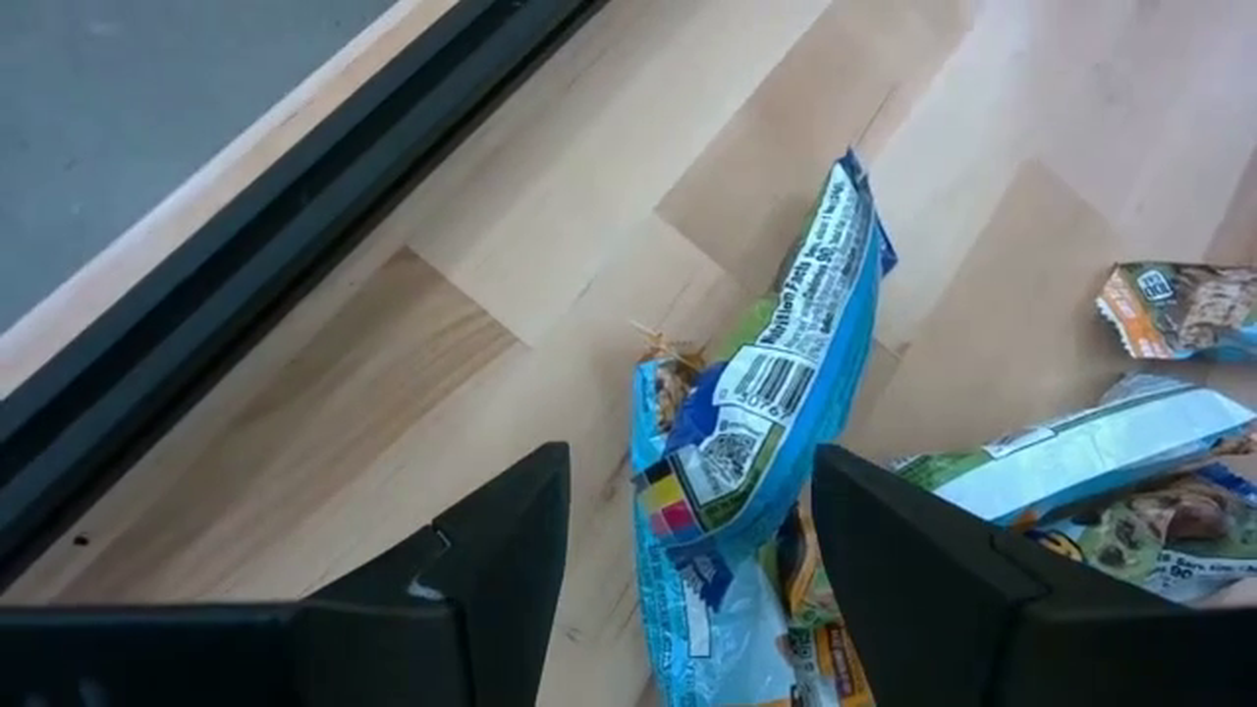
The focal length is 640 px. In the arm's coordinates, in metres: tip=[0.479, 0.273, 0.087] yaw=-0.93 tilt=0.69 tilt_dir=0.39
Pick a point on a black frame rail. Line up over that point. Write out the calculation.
Black frame rail: pixel (103, 401)
Spot straight below the gripper: (680, 476)
Gap right in the image ~ -0.117 m
Gap up in the image ~ 0.017 m
Image right, in the arm's axes = (cos(yaw), sin(yaw)) = (cos(-0.93), sin(-0.93)) = (0.598, -0.802)
Image up, in the arm's axes = (-sin(yaw), cos(yaw)) = (0.802, 0.598)
Move = gap right * image right + gap up * image up = -0.117 * (0.598, -0.802) + 0.017 * (0.802, 0.598) = (-0.056, 0.104) m
Target = tip + move = (0.479, 0.273) + (-0.056, 0.104) = (0.423, 0.377) m
Distance to move = sqrt((-0.056)**2 + 0.104**2) = 0.118 m
Already lined up (within 0.02 m)? 0.118 >= 0.02, so no
